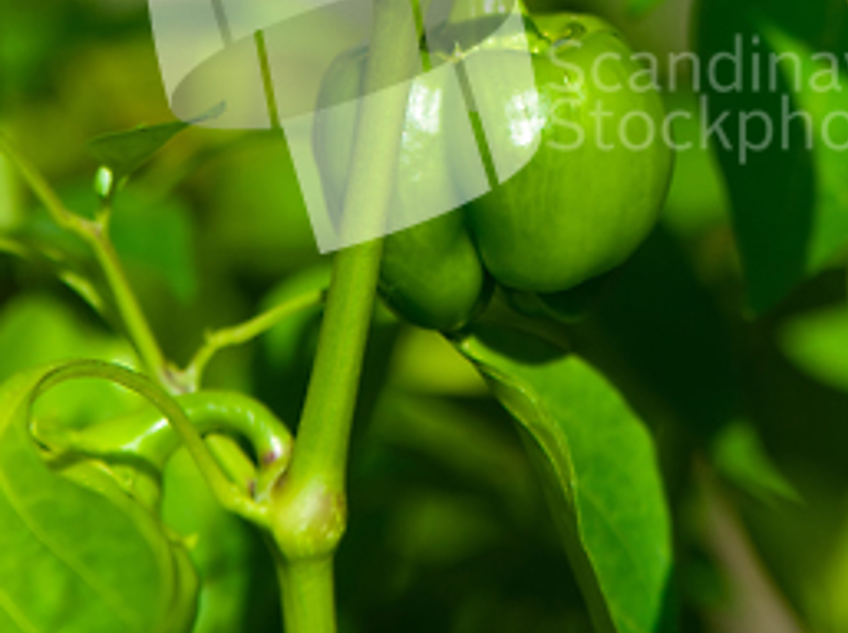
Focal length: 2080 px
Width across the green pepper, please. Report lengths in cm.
About 4.9 cm

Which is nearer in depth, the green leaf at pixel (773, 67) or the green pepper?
The green pepper

